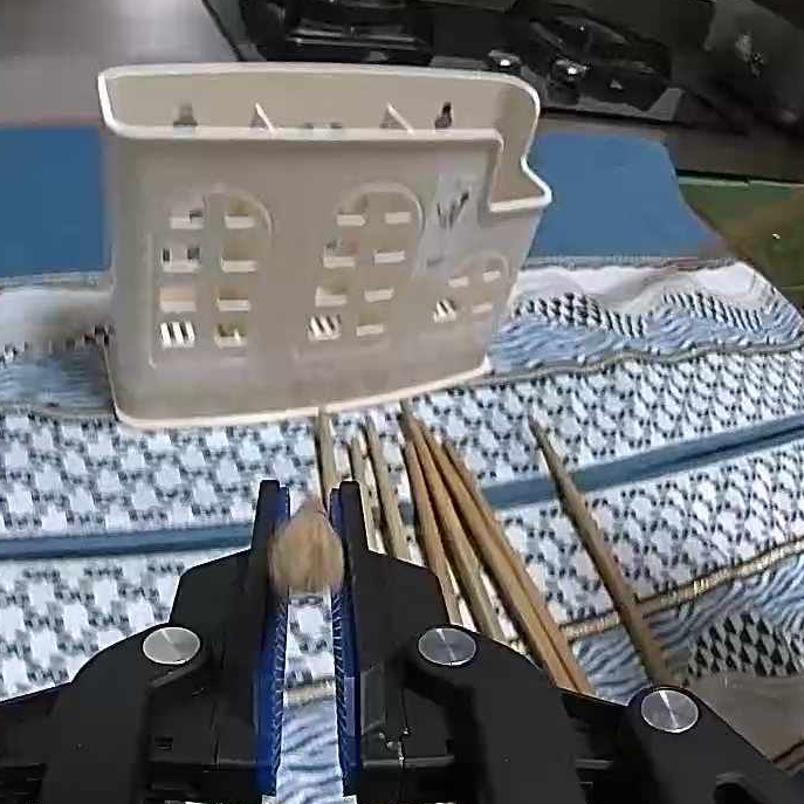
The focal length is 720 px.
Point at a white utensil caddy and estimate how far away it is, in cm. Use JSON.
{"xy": [314, 233], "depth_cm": 26.7}
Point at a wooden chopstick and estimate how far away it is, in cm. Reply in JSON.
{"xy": [606, 565], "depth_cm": 28.7}
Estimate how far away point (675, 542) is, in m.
0.304
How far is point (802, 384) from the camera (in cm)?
41.4
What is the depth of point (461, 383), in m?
0.367
